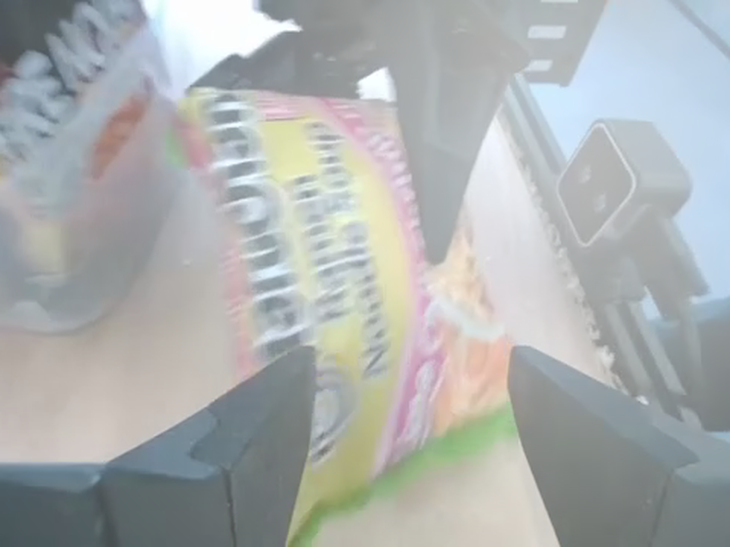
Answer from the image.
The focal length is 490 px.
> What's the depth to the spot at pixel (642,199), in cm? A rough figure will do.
19 centimetres.
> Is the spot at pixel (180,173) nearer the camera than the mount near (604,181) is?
No.
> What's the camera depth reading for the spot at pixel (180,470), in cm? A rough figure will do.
6 centimetres.
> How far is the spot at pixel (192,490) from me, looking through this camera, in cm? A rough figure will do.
5 centimetres.
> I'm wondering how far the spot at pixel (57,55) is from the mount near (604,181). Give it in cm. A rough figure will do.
21 centimetres.
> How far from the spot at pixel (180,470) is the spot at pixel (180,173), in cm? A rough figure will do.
22 centimetres.
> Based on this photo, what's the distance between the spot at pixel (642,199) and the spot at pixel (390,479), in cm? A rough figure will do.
14 centimetres.
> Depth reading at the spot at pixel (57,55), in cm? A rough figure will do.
15 centimetres.
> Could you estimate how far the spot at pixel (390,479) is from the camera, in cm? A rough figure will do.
17 centimetres.
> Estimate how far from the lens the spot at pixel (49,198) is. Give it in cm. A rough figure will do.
16 centimetres.
